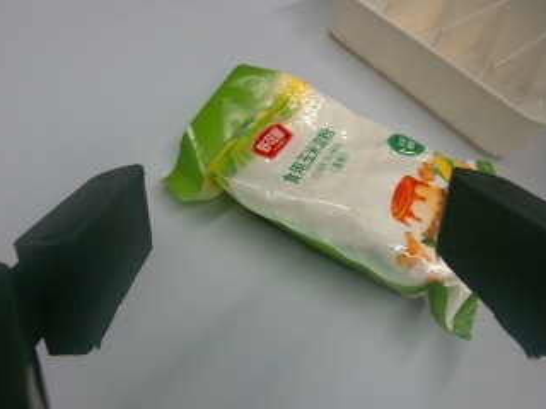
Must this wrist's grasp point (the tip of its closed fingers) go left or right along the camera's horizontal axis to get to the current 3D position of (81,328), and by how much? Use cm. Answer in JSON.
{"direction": "left", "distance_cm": 4.6}

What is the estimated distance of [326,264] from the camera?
0.742ft

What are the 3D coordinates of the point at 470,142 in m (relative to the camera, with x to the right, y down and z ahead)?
(0.172, -0.054, 0.322)

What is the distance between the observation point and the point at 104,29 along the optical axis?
1.017 feet

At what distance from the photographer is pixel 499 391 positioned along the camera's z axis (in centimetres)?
20.4

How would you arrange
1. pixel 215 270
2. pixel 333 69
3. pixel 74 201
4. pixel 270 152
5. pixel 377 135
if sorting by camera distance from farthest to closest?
pixel 333 69 > pixel 377 135 > pixel 270 152 > pixel 215 270 > pixel 74 201

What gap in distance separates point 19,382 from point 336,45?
0.38 metres

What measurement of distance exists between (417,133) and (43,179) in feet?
0.93

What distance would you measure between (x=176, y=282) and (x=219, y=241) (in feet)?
0.12

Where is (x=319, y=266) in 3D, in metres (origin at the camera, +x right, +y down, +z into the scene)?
(0.028, 0.038, 0.225)

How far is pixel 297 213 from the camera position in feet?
0.69

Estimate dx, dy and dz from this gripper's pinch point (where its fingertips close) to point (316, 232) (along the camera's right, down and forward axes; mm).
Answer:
(15, 9, 96)

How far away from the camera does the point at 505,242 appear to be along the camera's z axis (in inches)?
3.06

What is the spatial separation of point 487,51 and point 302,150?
0.909ft

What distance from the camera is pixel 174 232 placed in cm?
21.7

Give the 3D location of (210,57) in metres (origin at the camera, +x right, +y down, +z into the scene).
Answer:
(-0.054, -0.128, 0.318)

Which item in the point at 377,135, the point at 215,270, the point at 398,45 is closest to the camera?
the point at 215,270

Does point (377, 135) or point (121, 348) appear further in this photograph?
point (377, 135)

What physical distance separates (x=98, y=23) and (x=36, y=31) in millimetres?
48

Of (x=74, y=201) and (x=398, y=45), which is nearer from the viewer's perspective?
(x=74, y=201)

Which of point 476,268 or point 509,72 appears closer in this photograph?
point 476,268

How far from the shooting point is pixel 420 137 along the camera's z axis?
316 mm

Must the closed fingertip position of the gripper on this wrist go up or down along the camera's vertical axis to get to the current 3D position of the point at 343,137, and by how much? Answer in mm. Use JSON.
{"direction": "up", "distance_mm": 55}

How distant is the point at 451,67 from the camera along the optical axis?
0.29 meters

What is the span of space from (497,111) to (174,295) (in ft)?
0.89

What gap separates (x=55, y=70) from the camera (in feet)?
0.89

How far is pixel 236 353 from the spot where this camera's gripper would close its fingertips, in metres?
0.10
